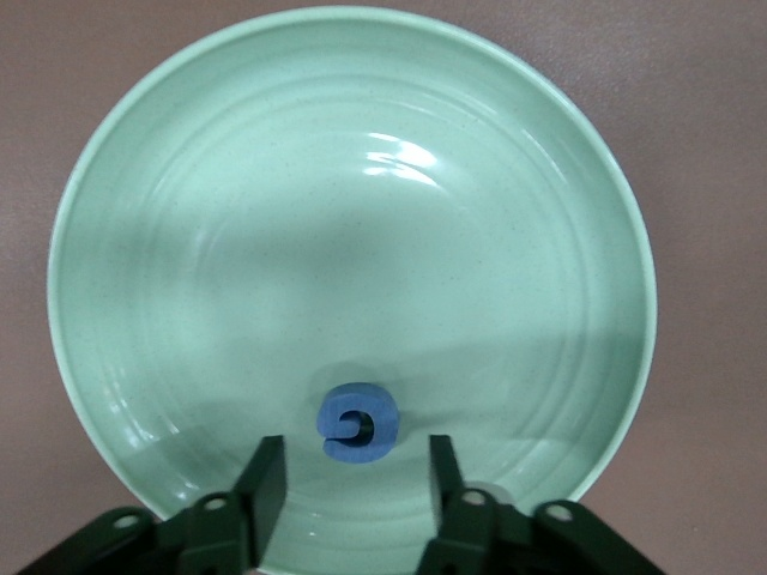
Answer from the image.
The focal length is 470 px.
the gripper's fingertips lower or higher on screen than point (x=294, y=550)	higher
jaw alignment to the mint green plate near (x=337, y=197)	0.6 cm left / 9.2 cm up
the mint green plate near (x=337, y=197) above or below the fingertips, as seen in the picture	above
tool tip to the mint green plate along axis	0.9 cm
